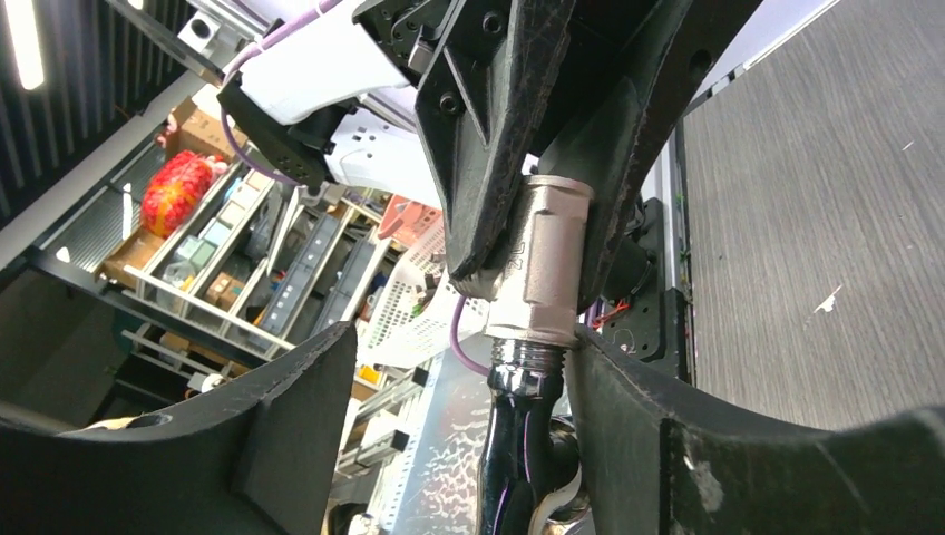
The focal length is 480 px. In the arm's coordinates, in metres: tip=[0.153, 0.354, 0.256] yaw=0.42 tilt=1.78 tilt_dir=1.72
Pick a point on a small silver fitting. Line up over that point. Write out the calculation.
Small silver fitting: pixel (533, 311)
Going straight down, the gripper lands: below the image
Offset right in the image ≈ 0.032 m
Offset up in the image ≈ -0.025 m (as if seen from straight overhead; perspective puts the point's pixel above the landing spot)
Image right, in the arm's axes = (cos(yaw), sin(yaw)) = (cos(0.42), sin(0.42)) = (0.913, 0.408)
Image up, in the arm's axes = (-sin(yaw), cos(yaw)) = (-0.408, 0.913)
Move = offset right × image right + offset up × image up = 0.032 × (0.913, 0.408) + (-0.025) × (-0.408, 0.913) = (0.039, -0.010) m
Target = tip + move = (0.153, 0.354) + (0.039, -0.010) = (0.192, 0.344) m
Length of the move = √(0.039² + (-0.010)²) = 0.040 m
Lined up already (within 0.02 m)? 0.040 ≥ 0.02, so no
